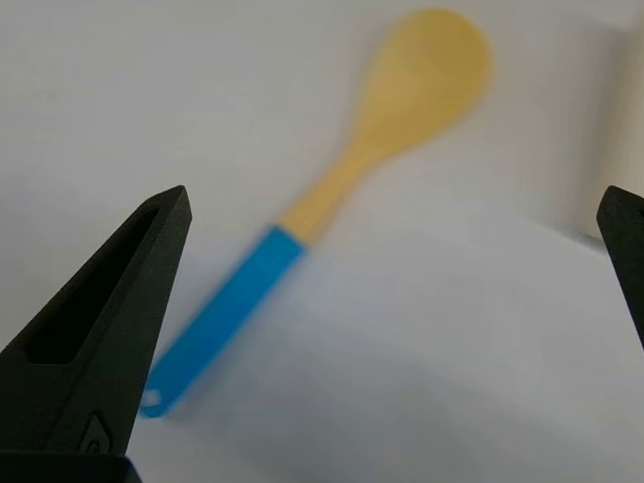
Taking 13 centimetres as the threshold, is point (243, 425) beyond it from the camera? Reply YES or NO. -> YES.
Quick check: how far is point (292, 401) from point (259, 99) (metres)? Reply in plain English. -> Point (259, 99) lies at a distance from point (292, 401) of about 0.141 metres.
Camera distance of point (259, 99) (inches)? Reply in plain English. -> In camera coordinates, point (259, 99) has a depth of 10.0 inches.
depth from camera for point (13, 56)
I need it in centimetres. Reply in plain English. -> From the viewpoint of this photo, point (13, 56) is 26.7 centimetres away.
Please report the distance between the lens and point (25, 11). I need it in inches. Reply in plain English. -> The distance from the camera to point (25, 11) is 10.7 inches.
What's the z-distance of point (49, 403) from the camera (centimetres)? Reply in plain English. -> Along the camera's viewing axis, point (49, 403) is 7.3 centimetres out.
